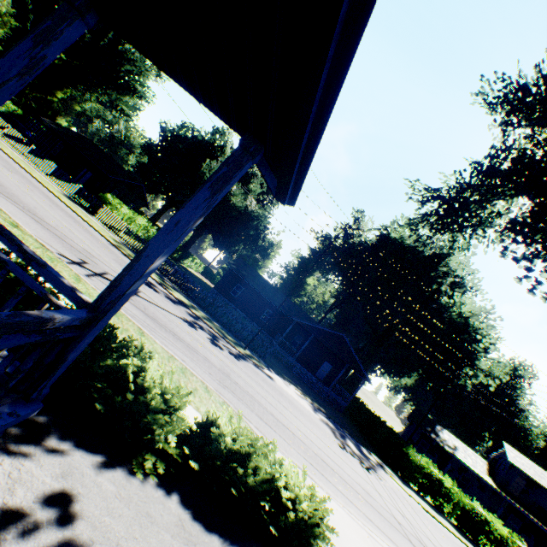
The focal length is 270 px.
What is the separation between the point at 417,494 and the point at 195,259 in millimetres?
44057

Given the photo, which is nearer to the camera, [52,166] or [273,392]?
[273,392]

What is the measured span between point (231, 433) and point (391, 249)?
159 feet

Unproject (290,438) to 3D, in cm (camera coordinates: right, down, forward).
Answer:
(64, 634, 1048)

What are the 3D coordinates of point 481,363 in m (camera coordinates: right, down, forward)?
(36.79, 15.94, 48.34)

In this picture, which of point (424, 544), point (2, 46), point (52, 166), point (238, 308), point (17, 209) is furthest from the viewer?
point (2, 46)

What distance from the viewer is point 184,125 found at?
198ft

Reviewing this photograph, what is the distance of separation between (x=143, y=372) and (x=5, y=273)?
3.05 m

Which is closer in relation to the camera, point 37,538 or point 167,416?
point 37,538

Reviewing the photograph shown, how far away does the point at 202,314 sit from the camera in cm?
1925

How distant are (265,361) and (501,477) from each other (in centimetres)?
3309

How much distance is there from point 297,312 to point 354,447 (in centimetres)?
2080

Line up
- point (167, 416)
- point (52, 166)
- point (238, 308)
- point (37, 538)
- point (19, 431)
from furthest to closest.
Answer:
1. point (238, 308)
2. point (52, 166)
3. point (167, 416)
4. point (19, 431)
5. point (37, 538)

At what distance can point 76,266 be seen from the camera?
9883 mm

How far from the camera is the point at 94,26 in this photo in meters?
3.21

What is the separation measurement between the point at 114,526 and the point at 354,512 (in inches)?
336

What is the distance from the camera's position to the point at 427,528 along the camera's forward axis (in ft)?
45.6

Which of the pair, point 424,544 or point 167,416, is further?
point 424,544

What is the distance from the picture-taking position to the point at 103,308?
2695 mm

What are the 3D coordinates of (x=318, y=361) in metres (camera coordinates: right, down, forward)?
(5.72, 11.17, 34.88)

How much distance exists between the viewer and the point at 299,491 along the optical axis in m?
5.36

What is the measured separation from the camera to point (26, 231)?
8.99 meters

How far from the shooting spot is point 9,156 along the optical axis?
1809cm
